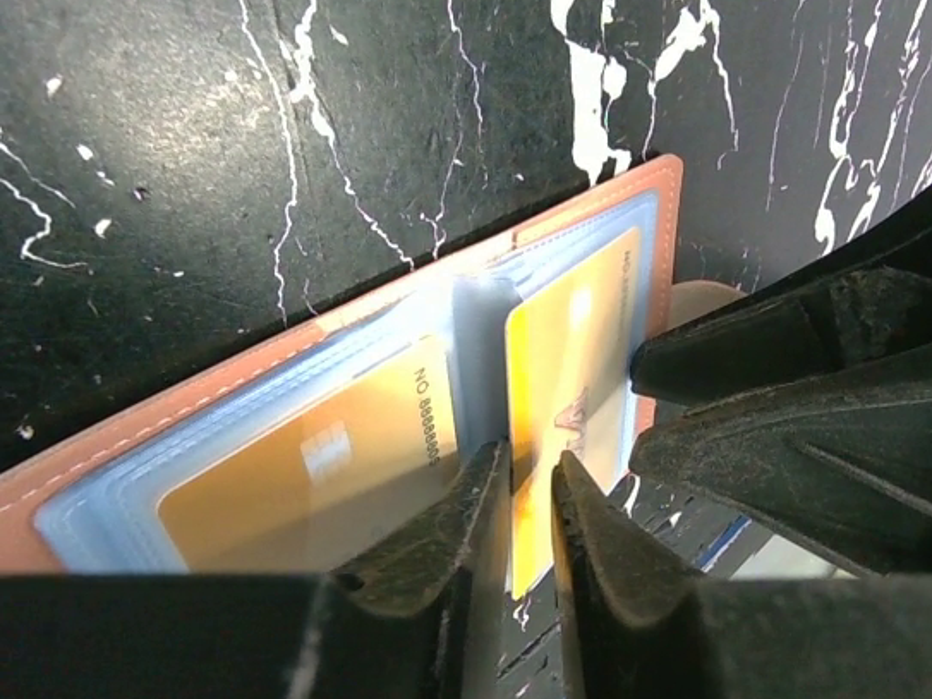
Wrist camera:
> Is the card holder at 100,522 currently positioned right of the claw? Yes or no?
No
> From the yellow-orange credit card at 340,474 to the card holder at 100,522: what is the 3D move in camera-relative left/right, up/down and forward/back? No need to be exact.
Left by 2cm / down by 0cm / back by 3cm
